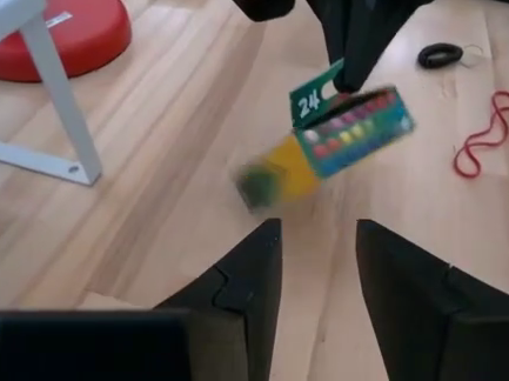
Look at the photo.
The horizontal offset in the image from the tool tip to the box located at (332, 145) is 0.4 in right.
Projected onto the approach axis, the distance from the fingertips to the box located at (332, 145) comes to 3.0 in.
